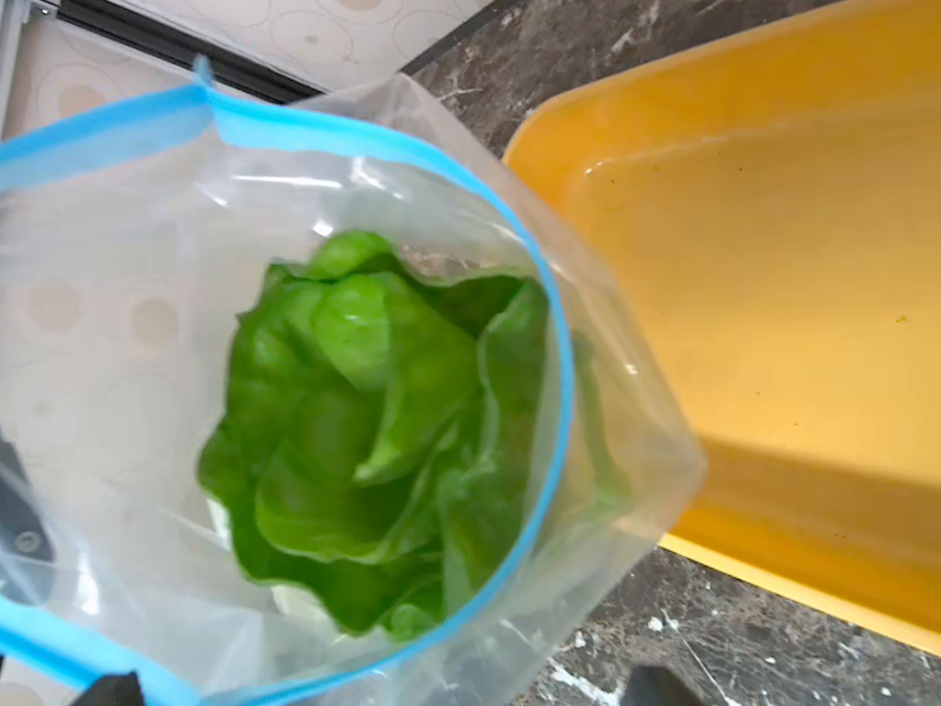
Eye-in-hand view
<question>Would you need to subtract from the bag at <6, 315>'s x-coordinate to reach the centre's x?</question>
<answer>no</answer>
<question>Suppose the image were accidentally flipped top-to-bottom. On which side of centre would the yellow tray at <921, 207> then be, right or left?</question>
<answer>right</answer>
